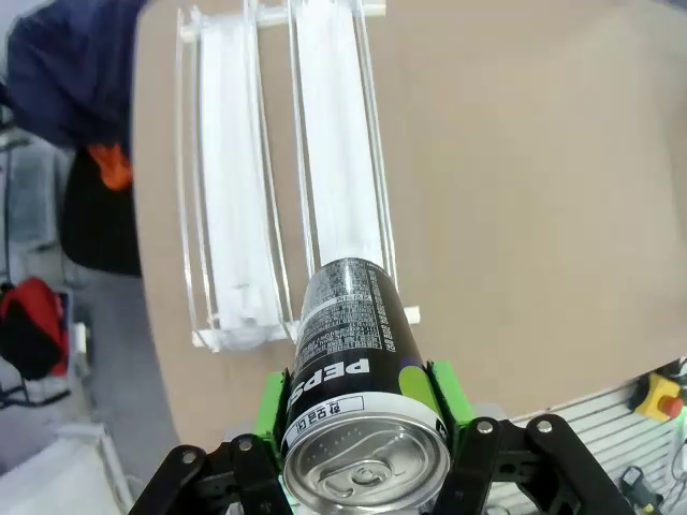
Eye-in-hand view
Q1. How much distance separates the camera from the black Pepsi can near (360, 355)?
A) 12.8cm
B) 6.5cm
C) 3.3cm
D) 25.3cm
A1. A

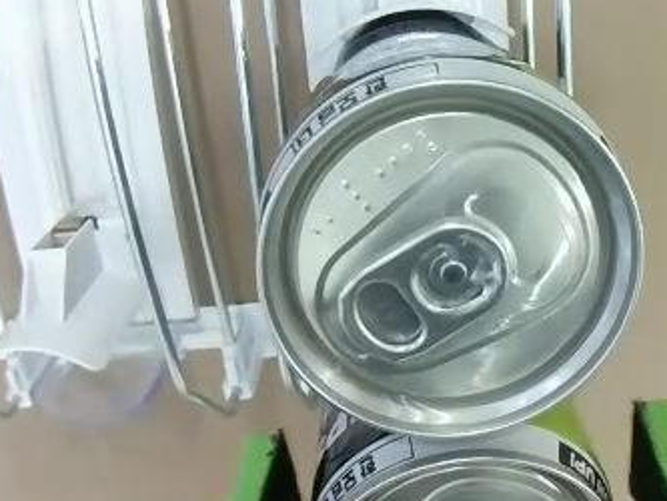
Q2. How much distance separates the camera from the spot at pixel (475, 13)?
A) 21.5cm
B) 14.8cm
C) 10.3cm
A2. A

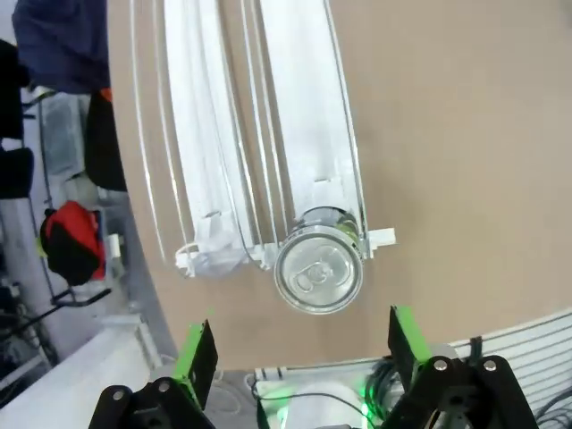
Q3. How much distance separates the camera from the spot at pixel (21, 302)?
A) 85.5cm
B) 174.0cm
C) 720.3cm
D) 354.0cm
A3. B

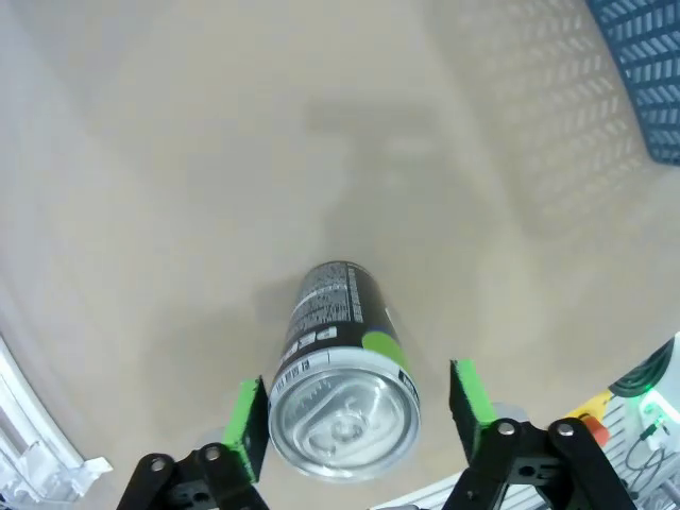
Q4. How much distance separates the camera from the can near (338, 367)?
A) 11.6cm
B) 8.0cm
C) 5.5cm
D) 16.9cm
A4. A

